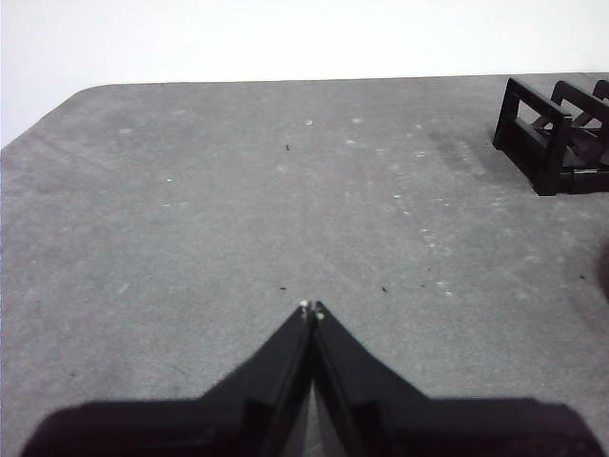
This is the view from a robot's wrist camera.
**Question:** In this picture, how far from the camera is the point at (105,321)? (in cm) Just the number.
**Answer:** 28.5

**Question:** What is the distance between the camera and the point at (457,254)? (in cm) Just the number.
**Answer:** 34.0

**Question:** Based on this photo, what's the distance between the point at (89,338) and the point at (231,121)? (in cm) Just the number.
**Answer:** 37.3

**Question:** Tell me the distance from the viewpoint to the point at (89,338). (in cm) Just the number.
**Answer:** 27.3

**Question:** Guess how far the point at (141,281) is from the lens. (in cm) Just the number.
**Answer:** 31.6

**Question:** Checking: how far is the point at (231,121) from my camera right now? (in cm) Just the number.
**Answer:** 57.8

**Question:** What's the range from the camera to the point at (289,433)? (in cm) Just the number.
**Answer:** 9.2

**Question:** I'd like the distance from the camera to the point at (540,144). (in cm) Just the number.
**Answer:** 41.3

